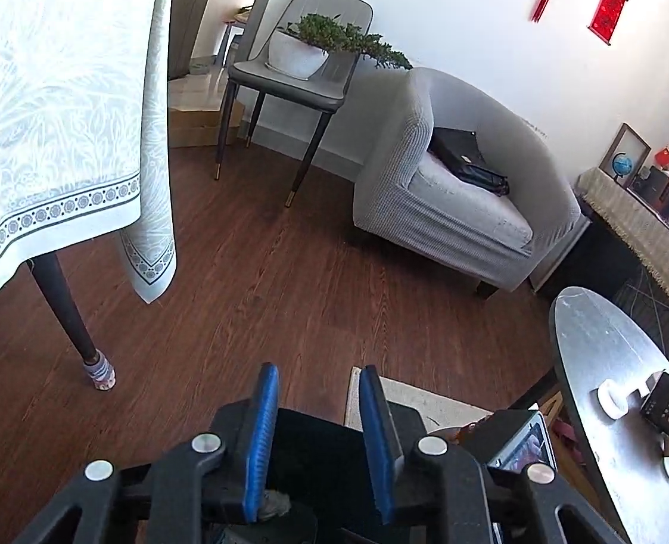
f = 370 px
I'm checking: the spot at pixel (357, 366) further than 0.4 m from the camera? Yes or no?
Yes.

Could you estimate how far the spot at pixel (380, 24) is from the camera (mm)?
1297 mm, roughly.

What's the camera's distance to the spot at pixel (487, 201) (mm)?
The spot at pixel (487, 201) sits about 1131 mm away.

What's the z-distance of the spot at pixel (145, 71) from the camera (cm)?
It's about 25.2 cm away.

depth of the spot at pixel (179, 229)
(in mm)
About 1012 mm.

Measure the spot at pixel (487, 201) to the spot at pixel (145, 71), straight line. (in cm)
Best guess: 110.8 cm.

